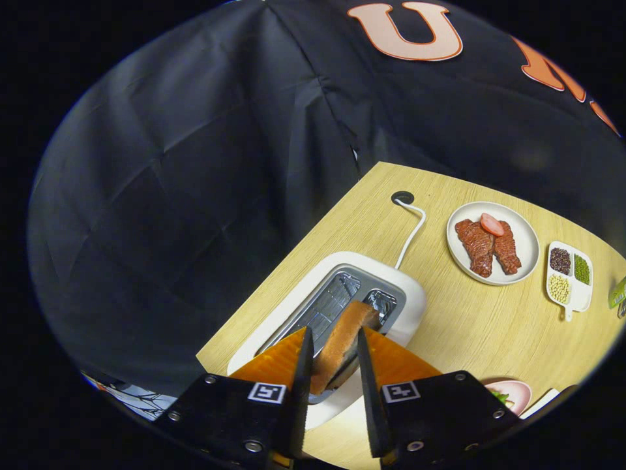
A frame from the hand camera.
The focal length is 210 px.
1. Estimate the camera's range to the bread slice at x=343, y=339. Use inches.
approx. 5.0 in
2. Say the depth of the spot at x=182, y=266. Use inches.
approx. 26.6 in
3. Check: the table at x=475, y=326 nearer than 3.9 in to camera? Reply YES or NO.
NO
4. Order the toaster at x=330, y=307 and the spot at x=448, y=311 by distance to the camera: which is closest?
the toaster at x=330, y=307
